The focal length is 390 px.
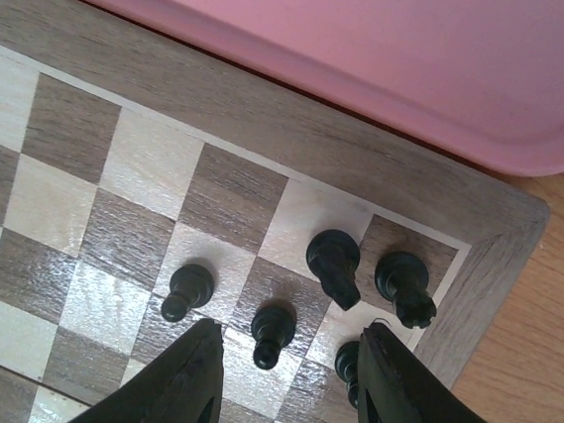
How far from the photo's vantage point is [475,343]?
134 millimetres

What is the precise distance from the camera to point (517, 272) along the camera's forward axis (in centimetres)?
12.7

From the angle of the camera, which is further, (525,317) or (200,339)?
(525,317)

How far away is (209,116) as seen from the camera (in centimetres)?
12.8

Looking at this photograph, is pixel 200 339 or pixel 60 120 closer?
pixel 200 339

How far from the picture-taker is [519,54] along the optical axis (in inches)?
5.15

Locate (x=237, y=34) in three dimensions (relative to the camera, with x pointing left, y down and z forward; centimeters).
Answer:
(1.6, -6.4, 13.9)

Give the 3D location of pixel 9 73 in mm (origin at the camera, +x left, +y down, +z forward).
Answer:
(93, -47, 133)

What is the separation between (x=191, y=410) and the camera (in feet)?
0.236

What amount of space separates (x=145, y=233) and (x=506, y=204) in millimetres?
122

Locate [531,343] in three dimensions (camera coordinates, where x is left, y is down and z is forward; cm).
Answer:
(-10.2, 5.4, 15.6)

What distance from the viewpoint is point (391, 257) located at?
0.418 ft

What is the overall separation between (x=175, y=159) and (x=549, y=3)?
0.448 feet

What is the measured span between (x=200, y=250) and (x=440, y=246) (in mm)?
82

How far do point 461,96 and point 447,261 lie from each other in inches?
2.31

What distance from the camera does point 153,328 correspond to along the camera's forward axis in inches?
5.80

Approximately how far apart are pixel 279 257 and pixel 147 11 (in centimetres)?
10.0

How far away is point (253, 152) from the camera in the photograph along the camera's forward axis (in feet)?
0.422

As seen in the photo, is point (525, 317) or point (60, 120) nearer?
point (60, 120)

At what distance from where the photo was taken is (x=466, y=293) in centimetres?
13.1

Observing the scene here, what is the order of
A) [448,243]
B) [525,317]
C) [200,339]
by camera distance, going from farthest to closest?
[525,317] > [448,243] > [200,339]

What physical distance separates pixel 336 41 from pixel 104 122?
0.086m

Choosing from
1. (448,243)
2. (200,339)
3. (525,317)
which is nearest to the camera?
(200,339)
